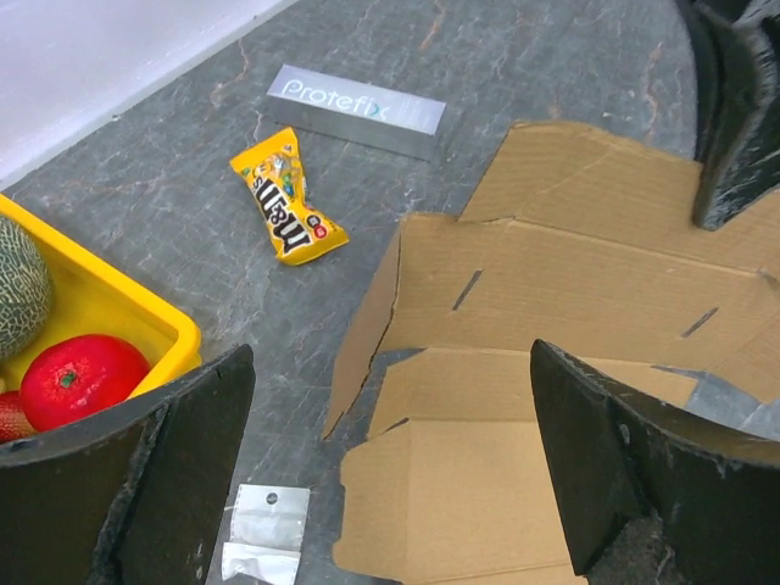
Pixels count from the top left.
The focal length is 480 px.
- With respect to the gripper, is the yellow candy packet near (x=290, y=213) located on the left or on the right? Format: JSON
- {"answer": "left"}
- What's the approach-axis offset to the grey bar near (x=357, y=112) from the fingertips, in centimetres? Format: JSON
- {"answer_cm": 33.9}
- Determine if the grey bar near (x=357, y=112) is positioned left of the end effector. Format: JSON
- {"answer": true}
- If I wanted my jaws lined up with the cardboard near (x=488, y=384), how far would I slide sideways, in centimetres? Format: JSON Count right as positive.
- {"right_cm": 5.5}
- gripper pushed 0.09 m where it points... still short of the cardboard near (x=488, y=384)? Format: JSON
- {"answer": false}
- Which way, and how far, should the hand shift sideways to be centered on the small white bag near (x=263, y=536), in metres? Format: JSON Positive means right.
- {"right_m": -0.090}
